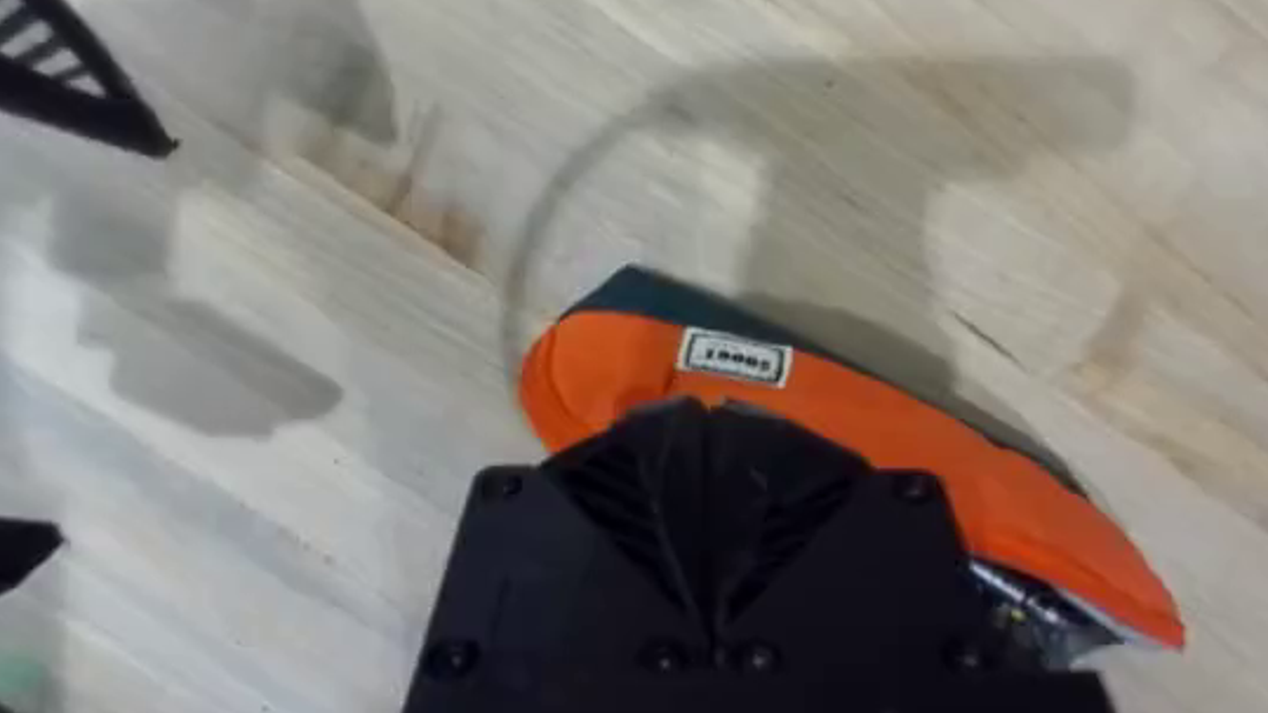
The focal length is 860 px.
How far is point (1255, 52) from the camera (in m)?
0.30
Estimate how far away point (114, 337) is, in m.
0.34
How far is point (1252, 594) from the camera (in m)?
0.34
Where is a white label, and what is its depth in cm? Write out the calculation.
Position in the image: (725, 356)
Edges: (682, 347), (788, 366)
Apparent size = √((788 − 682)² + (366 − 347)²) = 108 px
True size ≈ 3.6 cm
Distance from the camera = focal length × true size / apparent size = 860 × 3.6 / 108 = 28.7 cm
